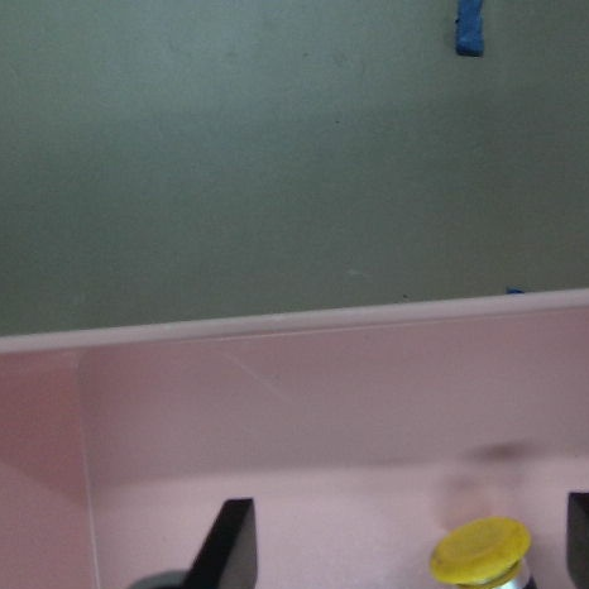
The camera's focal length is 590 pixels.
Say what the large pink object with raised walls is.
It is an open bin or tray with smooth sides.
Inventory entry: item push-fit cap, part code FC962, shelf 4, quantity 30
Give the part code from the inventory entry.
FC962
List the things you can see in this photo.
A pink bin, a round yellow-topped object, dark gripper fingers, part of a grey object and bits of blue material on a grey-green surface.
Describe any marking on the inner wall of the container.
There is a faint, thin diagonal scratch-like line on the wall.
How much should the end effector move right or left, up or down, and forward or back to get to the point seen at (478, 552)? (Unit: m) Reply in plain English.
Getting the fingertips onto the point seen at (478, 552) requires moving 0.028 m right, 0.035 m down and 0.045 m forward.
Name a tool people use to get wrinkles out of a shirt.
A clothes iron
